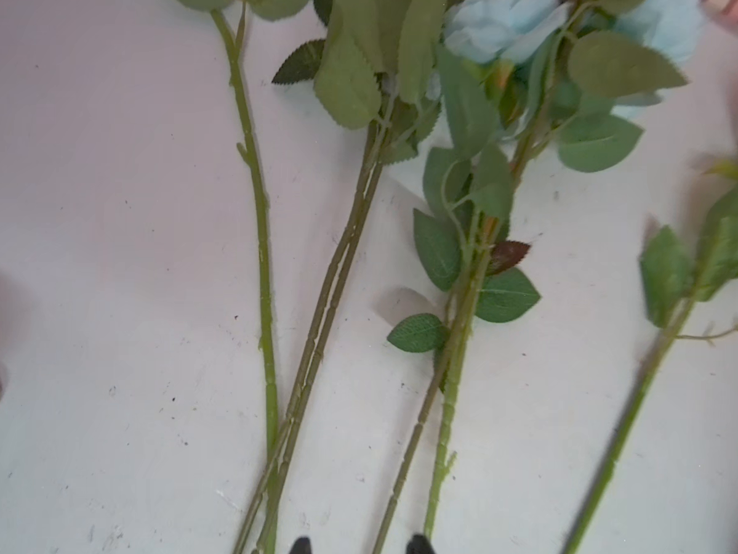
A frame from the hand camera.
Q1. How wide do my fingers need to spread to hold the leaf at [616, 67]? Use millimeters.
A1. 24 mm

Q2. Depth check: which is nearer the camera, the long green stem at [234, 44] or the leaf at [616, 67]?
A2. The leaf

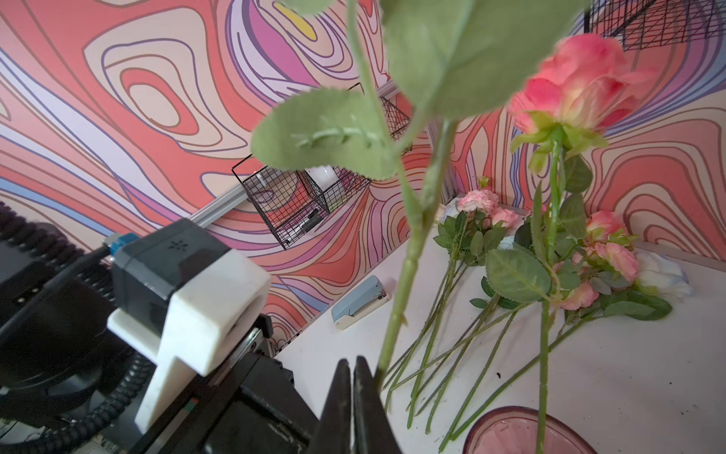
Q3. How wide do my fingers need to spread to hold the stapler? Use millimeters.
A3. 67 mm

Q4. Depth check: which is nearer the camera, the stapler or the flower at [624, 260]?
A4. The flower

